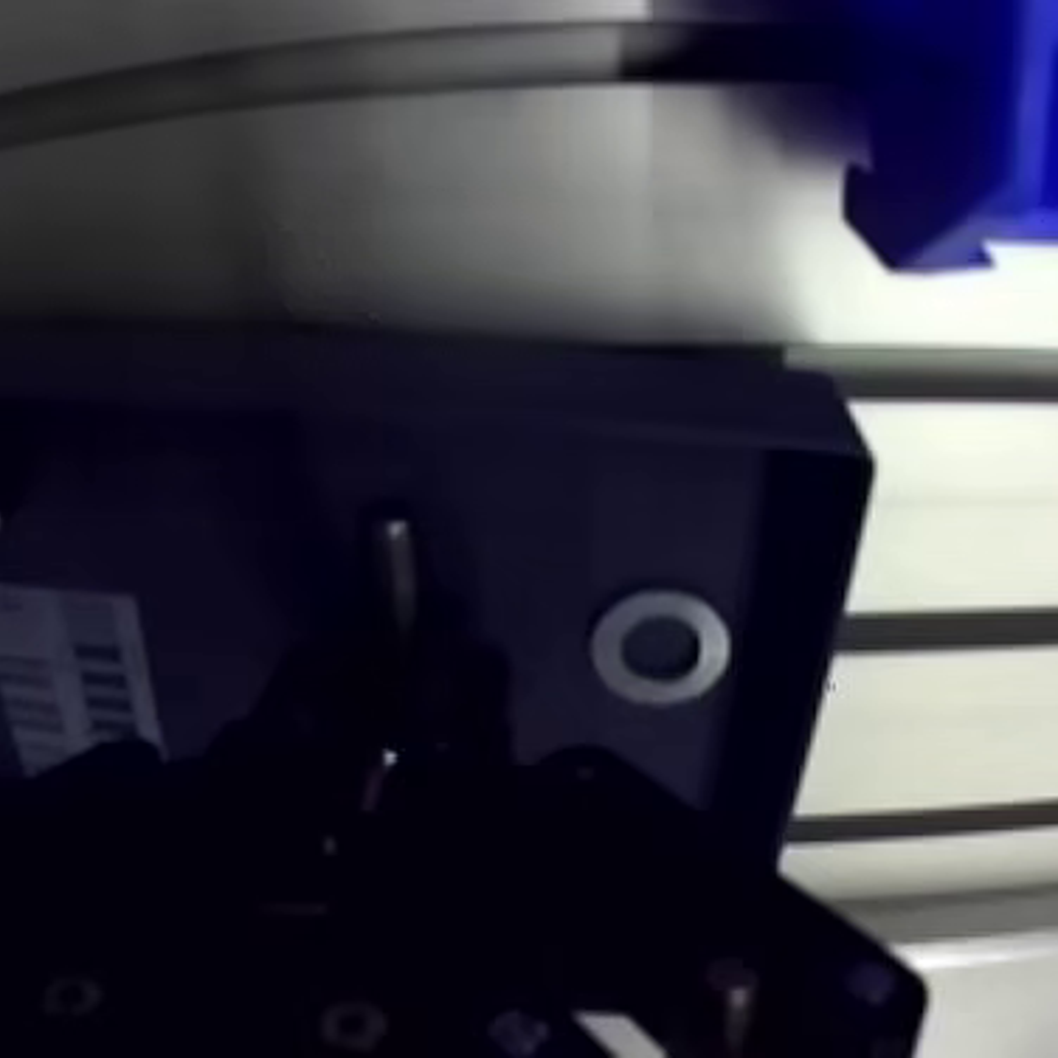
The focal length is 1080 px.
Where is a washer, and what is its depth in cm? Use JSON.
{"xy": [676, 609], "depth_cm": 17.7}
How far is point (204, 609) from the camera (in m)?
0.18
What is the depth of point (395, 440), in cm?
16.5
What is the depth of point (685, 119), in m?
0.15
